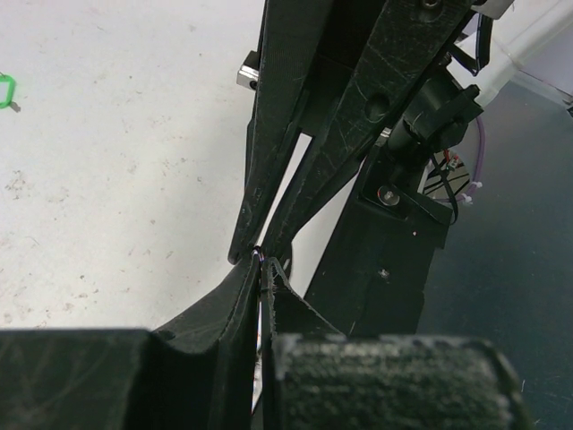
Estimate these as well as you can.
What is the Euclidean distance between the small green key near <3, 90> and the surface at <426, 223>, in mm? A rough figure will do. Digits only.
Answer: 567
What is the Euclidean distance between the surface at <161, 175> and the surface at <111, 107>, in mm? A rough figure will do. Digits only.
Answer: 122
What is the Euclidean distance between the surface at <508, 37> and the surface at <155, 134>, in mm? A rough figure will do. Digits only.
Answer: 405
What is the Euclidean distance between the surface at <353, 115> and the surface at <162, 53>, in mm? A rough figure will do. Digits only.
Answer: 501
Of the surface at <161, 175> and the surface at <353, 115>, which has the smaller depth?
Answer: surface at <353, 115>
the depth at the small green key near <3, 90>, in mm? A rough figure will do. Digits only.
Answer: 475
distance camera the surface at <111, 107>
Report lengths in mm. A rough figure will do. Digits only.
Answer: 496
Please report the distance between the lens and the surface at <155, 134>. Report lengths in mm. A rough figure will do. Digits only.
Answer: 491
